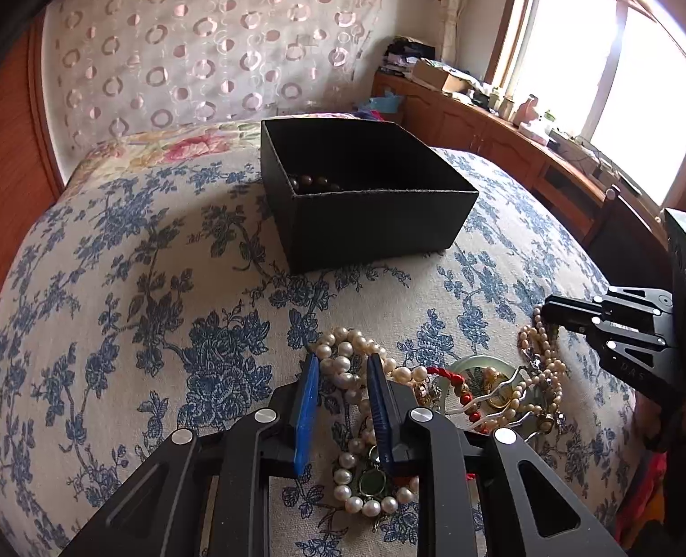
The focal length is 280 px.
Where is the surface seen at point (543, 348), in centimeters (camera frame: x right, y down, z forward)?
(14.3, 4.8, 15.5)

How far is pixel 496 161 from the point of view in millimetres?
1182

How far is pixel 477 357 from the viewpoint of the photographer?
0.15 metres

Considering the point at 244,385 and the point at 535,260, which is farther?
the point at 535,260

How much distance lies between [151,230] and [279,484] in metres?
0.20

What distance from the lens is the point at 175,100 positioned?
1.31m

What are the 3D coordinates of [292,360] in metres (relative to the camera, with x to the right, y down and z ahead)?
(-0.025, 0.041, 0.131)

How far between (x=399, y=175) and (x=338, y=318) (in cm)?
16.1

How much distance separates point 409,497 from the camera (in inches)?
3.37

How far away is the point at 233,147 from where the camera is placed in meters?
0.91

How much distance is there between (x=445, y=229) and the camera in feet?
0.61

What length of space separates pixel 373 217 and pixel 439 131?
1.68m

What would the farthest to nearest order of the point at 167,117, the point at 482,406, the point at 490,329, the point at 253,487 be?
the point at 167,117 → the point at 490,329 → the point at 482,406 → the point at 253,487

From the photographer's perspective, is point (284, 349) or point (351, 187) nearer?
point (284, 349)

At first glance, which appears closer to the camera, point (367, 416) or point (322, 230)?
point (367, 416)

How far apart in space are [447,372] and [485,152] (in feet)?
4.89

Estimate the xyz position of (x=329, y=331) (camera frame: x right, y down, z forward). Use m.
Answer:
(-0.007, 0.028, 0.142)

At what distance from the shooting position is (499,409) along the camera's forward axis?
0.416 feet

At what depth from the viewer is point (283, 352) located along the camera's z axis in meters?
0.13

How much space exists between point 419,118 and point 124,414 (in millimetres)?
1948

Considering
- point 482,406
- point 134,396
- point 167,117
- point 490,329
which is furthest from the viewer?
point 167,117

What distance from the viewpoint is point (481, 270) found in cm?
20.2

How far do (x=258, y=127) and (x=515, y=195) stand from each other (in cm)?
109.0
